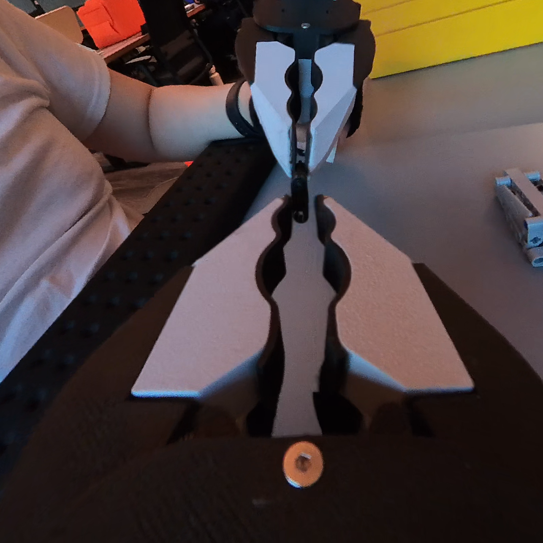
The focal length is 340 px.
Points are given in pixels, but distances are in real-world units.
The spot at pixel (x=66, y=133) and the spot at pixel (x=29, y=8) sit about 600.9 cm from each other.
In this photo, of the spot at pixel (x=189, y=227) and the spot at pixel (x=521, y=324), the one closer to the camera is the spot at pixel (x=521, y=324).
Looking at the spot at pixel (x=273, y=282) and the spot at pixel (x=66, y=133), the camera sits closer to the spot at pixel (x=273, y=282).
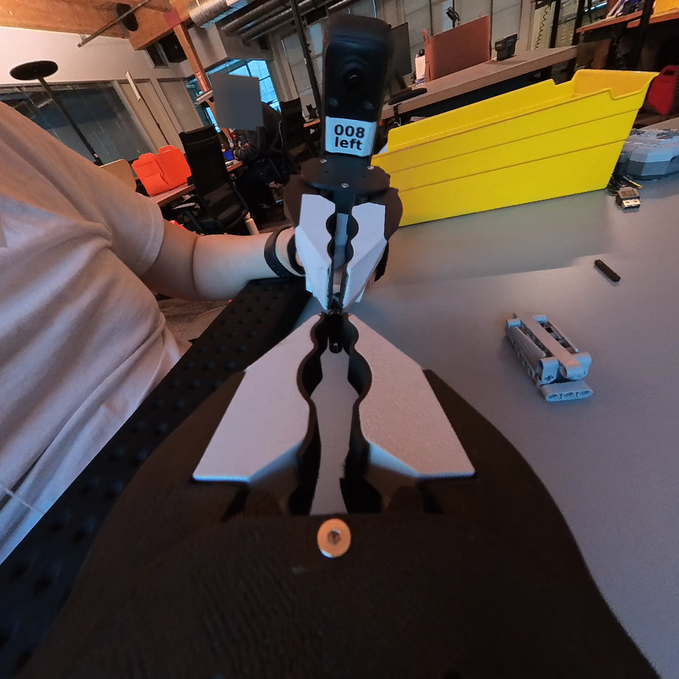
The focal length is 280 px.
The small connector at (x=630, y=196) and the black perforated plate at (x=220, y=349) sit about 44.9 cm from each other.
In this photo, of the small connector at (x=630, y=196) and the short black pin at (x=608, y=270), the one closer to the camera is the short black pin.
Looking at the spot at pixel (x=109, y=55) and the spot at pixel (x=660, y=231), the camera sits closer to the spot at pixel (x=660, y=231).
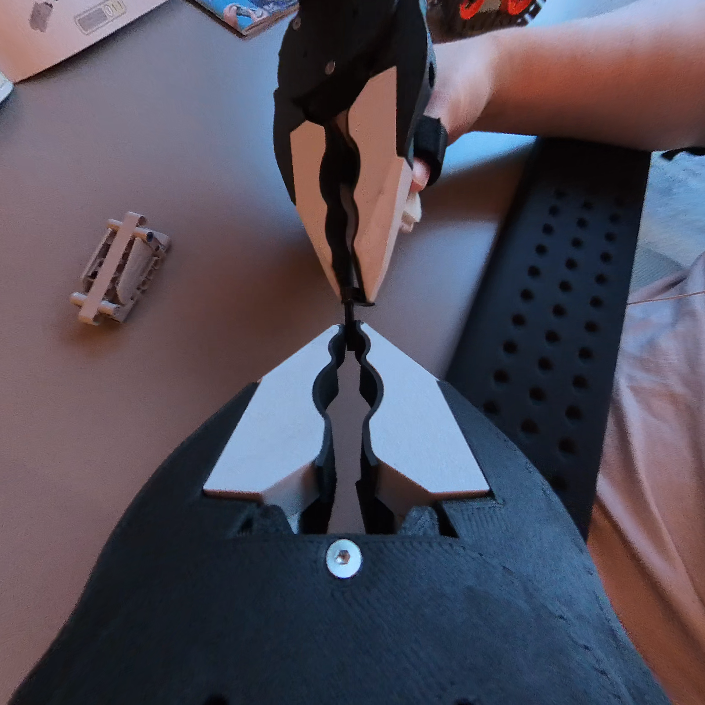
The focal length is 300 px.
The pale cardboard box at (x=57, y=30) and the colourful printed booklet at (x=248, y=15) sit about 15.2 cm from each other.
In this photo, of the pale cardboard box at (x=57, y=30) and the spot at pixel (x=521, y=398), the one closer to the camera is the spot at pixel (x=521, y=398).
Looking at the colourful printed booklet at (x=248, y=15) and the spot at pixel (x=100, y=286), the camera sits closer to the spot at pixel (x=100, y=286).
